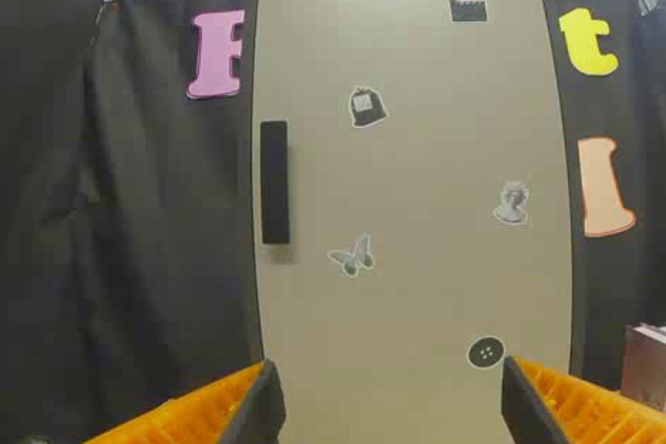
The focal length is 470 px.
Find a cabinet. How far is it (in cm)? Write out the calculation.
Pixel: (411, 187)
Edges: (253, 192), (569, 179)
Size in pixels = √((569 - 253)² + (192 - 179)²) = 316 px
True size ≈ 33.5 cm
Depth = focal length · true size / size in pixels = 470 · 33.5 / 316 = 49.8 cm
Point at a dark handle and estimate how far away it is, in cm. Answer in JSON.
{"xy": [275, 184], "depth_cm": 47.4}
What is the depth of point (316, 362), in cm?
45.0
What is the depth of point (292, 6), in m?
0.514
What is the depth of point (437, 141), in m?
0.486
